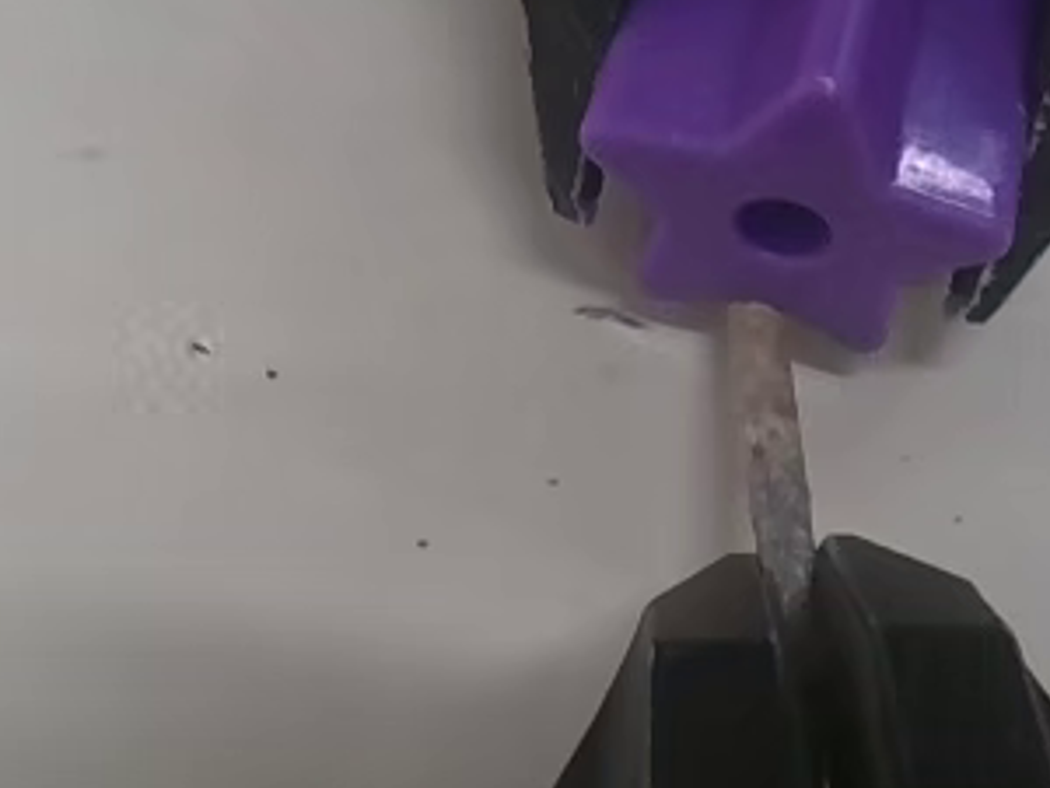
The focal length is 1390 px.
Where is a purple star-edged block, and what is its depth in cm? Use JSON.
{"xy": [820, 82], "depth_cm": 9.1}
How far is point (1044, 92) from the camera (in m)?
0.100
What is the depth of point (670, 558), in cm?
11.1
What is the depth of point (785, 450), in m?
0.111
